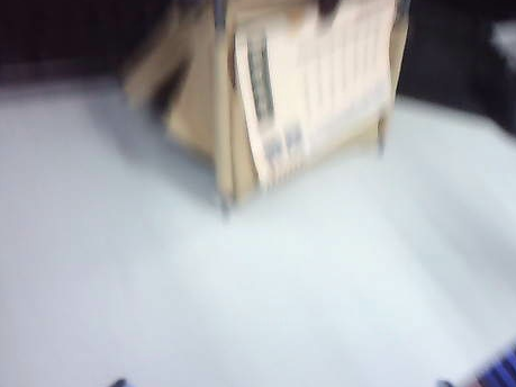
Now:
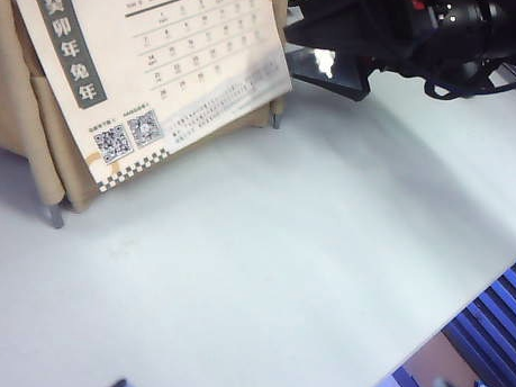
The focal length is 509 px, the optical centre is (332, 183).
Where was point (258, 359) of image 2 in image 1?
[322, 373]
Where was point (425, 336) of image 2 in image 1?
[478, 369]
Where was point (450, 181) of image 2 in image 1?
[503, 221]
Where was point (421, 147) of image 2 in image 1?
[476, 186]
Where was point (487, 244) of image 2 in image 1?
out of view
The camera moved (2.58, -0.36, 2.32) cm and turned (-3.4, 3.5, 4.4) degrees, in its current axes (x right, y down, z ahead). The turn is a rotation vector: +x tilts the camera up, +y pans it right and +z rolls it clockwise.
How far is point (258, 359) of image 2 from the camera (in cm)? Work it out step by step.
Match in image 1: (322, 373)
Lens distortion: small
With the camera's turn undone = (322, 373) rotated by (3.4, -3.5, -4.4) degrees = (305, 341)
Parallax in x = 305 - 258 = 47 px
Pixels from centre = 305 - 332 = -27 px
Depth = (focal length * move right - pixels from centre * move ahead) / parallax = (509 * 2.58 - (-27) * 2.32) / 47 = (1313.22 - (-62.64)) / 47 = 1375.86 / 47 = 29.3 cm
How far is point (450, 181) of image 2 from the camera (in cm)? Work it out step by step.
Match in image 1: (503, 221)
Lens distortion: small
With the camera's turn undone = (503, 221) rotated by (3.4, -3.5, -4.4) degrees = (470, 179)
Parallax in x = 470 - 450 = 20 px
Pixels from centre = 470 - 332 = 138 px
Depth = (focal length * move right - pixels from centre * move ahead) / parallax = (509 * 2.58 - 138 * 2.32) / 20 = (1313.22 - 320.16) / 20 = 993.06 / 20 = 49.7 cm
